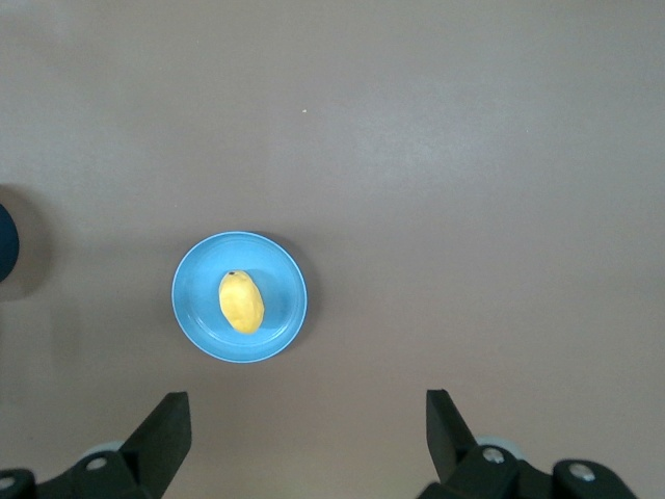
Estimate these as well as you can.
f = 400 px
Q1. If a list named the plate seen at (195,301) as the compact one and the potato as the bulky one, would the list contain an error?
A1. yes

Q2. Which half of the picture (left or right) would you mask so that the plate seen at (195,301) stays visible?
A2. right

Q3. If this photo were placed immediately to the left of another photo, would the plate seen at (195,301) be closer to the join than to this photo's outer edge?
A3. no

